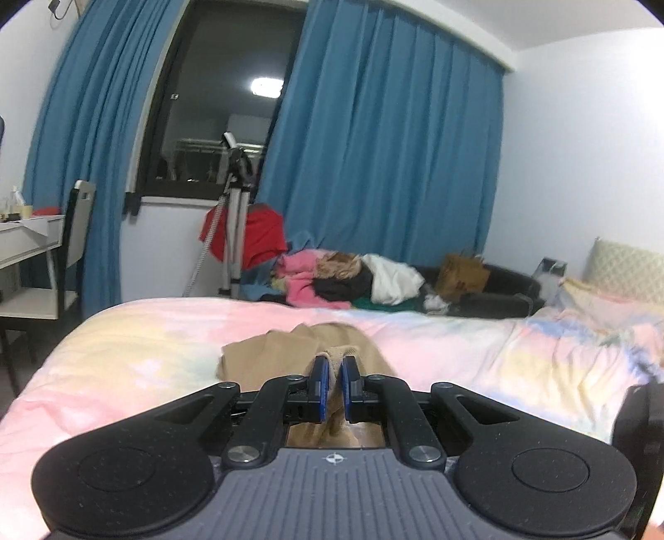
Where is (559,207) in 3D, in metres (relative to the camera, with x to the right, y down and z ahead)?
(1.320, -0.482, 1.449)

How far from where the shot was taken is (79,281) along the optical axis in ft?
3.862

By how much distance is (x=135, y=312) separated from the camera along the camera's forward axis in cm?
51.2

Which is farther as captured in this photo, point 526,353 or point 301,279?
point 301,279

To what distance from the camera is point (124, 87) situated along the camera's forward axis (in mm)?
1133

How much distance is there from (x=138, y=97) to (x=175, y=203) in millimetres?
686

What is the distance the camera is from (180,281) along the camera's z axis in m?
1.641

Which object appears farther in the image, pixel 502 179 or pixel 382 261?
pixel 502 179

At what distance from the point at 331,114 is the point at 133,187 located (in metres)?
1.214

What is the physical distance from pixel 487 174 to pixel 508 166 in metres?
0.169

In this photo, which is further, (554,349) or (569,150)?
(569,150)

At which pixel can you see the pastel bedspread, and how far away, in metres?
[436,353], 0.584 metres

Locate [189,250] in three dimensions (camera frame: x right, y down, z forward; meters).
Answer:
(-0.841, -0.214, 1.619)

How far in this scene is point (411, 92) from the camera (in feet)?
5.094

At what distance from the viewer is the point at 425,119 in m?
1.639

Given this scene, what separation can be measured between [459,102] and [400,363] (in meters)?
1.915

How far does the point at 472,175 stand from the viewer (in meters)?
1.850

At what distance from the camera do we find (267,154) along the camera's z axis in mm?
1491
